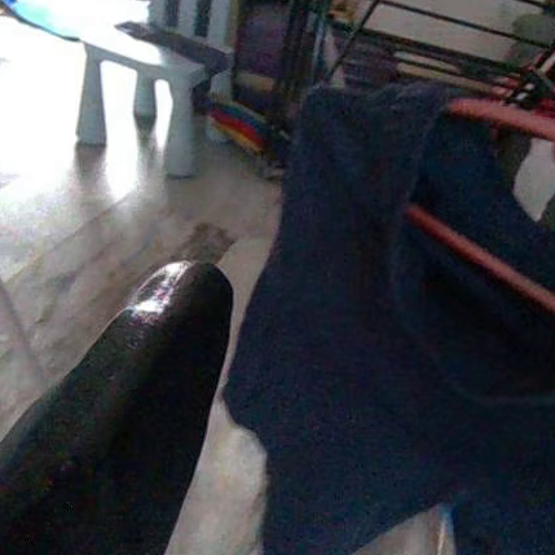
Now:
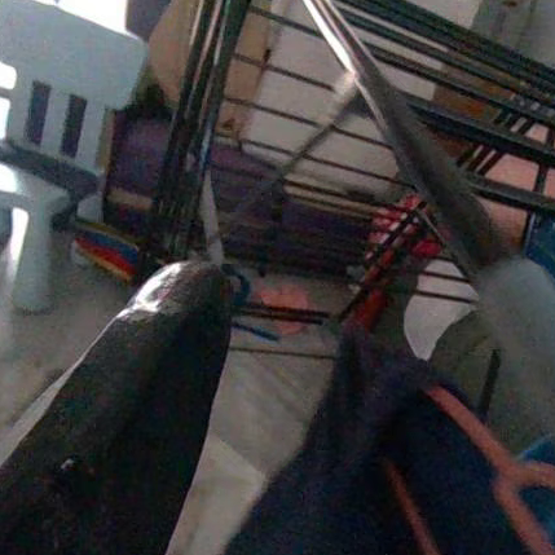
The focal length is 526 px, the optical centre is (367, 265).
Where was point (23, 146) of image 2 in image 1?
[164, 28]
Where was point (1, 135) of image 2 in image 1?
[145, 19]
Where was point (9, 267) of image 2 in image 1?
[159, 139]
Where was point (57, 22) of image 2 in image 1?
out of view
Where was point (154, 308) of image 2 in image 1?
on the gripper
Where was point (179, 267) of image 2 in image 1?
on the gripper
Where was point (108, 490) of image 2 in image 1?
on the gripper
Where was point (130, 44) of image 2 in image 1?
out of view
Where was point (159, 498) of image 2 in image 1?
on the gripper
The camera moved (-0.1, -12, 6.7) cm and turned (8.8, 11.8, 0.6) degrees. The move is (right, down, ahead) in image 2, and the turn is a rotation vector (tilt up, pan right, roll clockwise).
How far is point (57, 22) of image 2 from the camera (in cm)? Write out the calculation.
In image 1: out of view, so can't triangulate
Depth by eye ≈ 105.3 cm
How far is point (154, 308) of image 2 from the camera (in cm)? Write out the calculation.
In image 1: it moves with the camera, so can't triangulate
Depth by eye ≈ 7.7 cm
